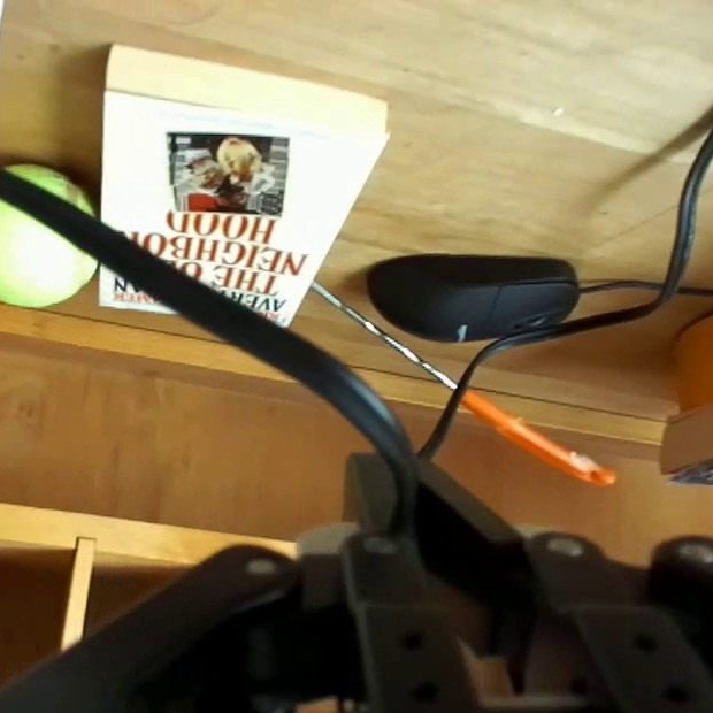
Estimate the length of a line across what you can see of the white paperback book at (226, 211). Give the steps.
Real span ≈ 10.3 cm
Edges: (102, 192), (339, 229)
Span in pixels = sqrt((339 - 102)^2 + (229 - 192)^2) = 240 px
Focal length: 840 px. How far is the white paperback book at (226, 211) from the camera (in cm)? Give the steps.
Distance from the camera = focal length * real span / span in pixels = 840 * 10.3 / 240 = 36.0 cm
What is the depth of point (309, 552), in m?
0.14
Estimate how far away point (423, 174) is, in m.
0.36
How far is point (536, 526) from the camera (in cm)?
60.2
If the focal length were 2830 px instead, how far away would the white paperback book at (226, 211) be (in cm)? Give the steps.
Distance from the camera = focal length * real span / span in pixels = 2830 * 10.3 / 240 = 121.5 cm
